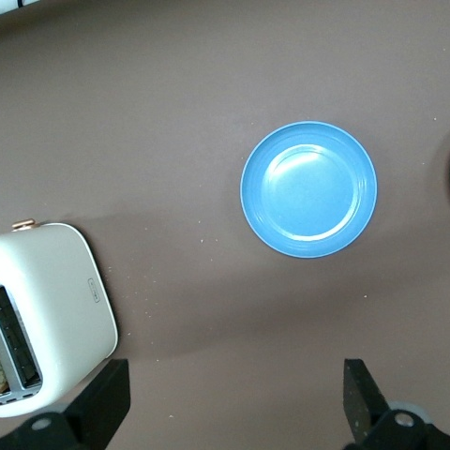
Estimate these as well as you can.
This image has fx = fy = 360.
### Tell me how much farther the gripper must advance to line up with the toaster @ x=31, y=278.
0.267 m.

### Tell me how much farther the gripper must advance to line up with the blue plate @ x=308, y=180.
0.393 m.

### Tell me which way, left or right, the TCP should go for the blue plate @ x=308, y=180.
Hmm, right.

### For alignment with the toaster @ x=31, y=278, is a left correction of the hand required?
Yes.

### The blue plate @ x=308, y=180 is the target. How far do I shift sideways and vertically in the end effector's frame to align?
Move the gripper 0.082 m right and 0.101 m up.

